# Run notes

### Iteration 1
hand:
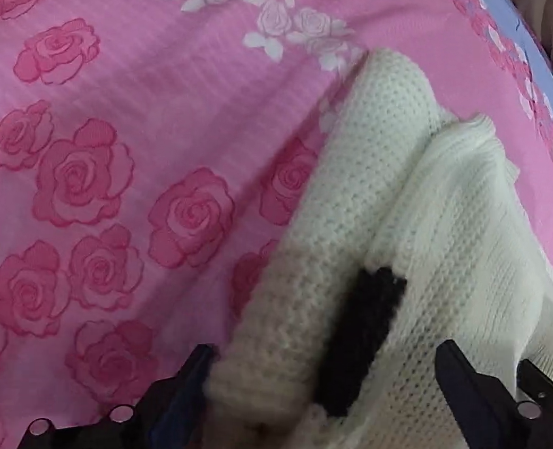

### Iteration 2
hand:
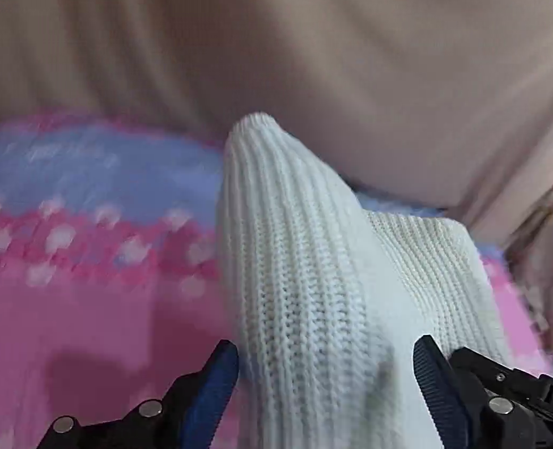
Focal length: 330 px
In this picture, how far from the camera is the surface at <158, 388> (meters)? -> Roughly 0.271 meters.
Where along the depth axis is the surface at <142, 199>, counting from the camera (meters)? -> Close to 0.432 meters.
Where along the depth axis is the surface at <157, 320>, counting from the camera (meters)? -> Roughly 0.320 meters.
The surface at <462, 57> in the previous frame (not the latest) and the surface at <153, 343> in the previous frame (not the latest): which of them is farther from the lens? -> The surface at <462, 57> in the previous frame (not the latest) is the more distant one.
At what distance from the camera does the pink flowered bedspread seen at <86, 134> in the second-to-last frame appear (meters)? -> Its depth is about 0.111 meters.
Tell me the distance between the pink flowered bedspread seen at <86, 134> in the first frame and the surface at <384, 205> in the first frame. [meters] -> The distance is about 0.123 meters.
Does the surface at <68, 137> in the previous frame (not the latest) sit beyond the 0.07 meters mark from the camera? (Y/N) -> Y.
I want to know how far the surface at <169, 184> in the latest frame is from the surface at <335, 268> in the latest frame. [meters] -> Around 0.404 meters.
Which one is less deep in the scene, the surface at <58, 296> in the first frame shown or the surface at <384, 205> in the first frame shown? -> Going with the surface at <58, 296> in the first frame shown.
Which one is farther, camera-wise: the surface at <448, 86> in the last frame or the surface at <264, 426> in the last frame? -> It would be the surface at <448, 86> in the last frame.
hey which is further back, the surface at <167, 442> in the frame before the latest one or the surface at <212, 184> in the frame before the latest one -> My answer is the surface at <212, 184> in the frame before the latest one.
